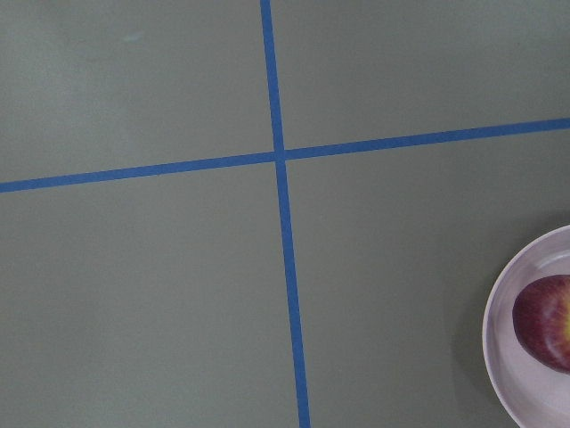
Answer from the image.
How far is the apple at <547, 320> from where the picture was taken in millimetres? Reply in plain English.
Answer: Estimated at 307 mm.
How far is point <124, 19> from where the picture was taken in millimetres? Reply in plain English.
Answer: Estimated at 434 mm.
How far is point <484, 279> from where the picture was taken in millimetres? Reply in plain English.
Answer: Estimated at 376 mm.
